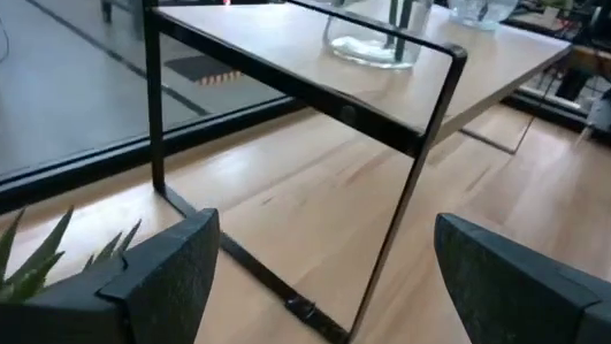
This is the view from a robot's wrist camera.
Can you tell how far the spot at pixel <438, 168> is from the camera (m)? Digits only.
0.425
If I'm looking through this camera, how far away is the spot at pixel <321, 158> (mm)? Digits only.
402
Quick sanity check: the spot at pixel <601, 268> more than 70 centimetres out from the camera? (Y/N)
N
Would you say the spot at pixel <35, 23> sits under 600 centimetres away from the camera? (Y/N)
Y
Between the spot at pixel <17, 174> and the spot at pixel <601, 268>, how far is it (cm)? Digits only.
48.9
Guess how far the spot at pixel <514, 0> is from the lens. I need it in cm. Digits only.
38.4
